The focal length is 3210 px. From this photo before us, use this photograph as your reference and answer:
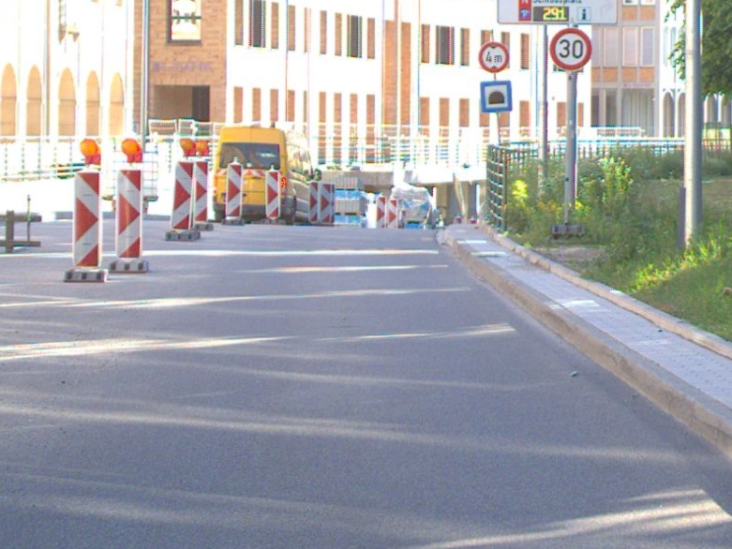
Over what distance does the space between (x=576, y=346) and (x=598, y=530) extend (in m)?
10.8

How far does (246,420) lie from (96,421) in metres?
0.81

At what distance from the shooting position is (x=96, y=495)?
13844mm

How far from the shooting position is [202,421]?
685 inches

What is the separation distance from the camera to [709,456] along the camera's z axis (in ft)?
49.4

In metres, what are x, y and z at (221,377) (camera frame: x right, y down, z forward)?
(-0.91, 0.64, 20.38)

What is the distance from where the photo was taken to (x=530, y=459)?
15105 millimetres

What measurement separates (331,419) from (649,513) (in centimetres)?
472

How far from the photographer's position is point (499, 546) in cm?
1192

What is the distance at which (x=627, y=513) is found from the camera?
12.9 meters

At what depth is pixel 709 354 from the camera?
19734mm

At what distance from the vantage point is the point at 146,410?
59.3 ft

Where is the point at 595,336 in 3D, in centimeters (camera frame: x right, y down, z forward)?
(171, 46, 2388)

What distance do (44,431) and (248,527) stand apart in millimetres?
3865

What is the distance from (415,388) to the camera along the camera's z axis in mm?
19501

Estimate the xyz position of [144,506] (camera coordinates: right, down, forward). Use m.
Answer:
(-0.92, 0.95, 13.41)

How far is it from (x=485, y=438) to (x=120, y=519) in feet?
11.5
